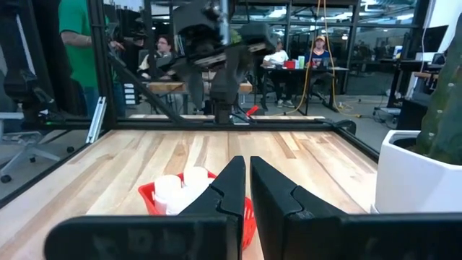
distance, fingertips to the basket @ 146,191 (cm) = 27.2
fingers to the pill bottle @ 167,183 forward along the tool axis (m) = 0.179
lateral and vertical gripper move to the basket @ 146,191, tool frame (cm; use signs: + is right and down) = [-12.9, 14.6]
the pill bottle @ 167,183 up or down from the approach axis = down
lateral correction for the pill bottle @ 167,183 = left
